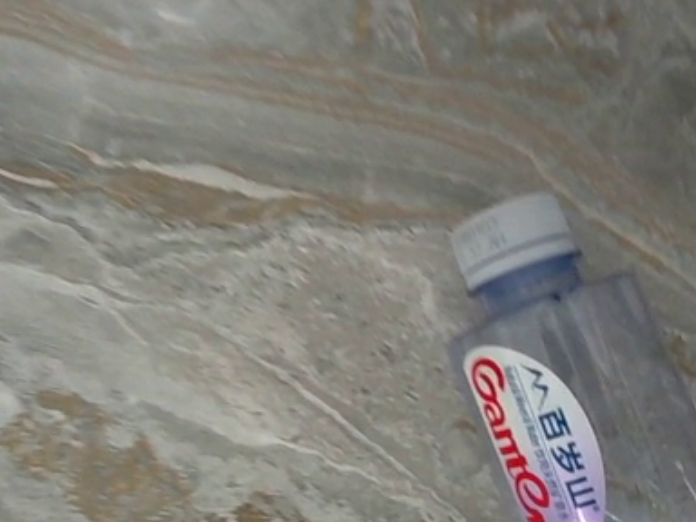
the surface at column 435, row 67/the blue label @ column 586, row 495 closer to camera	blue label @ column 586, row 495
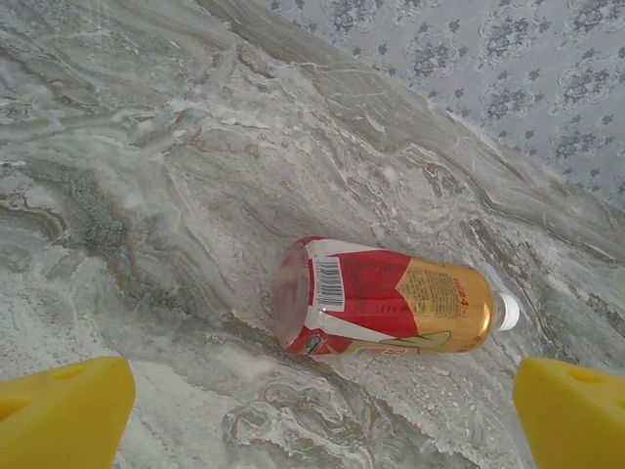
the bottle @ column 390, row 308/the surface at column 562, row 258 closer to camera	bottle @ column 390, row 308
